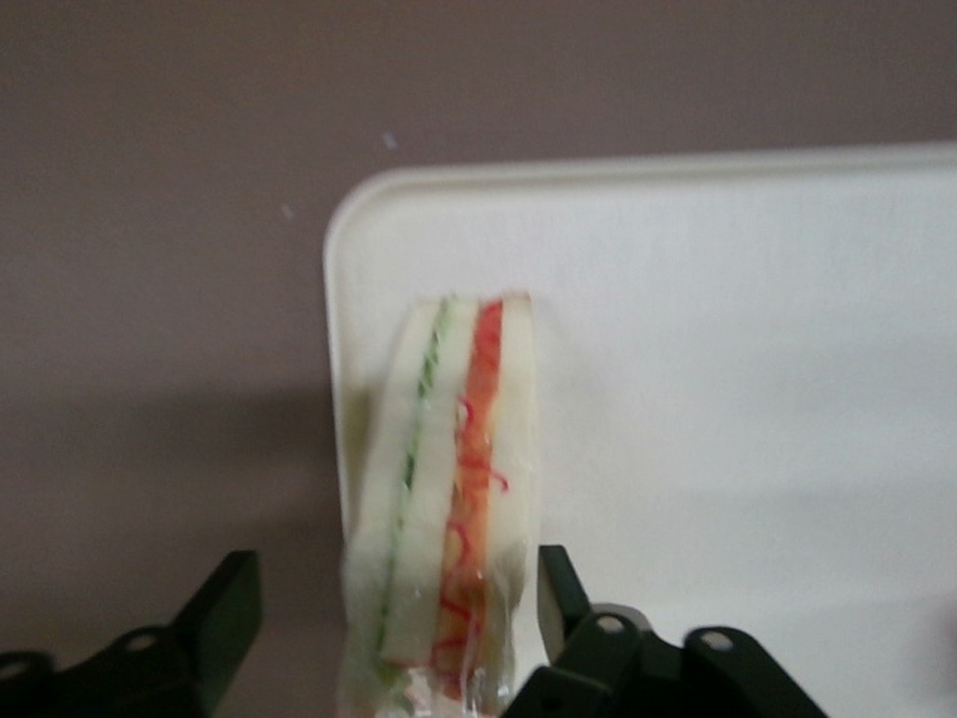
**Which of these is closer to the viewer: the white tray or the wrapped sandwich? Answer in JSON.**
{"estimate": "wrapped sandwich"}

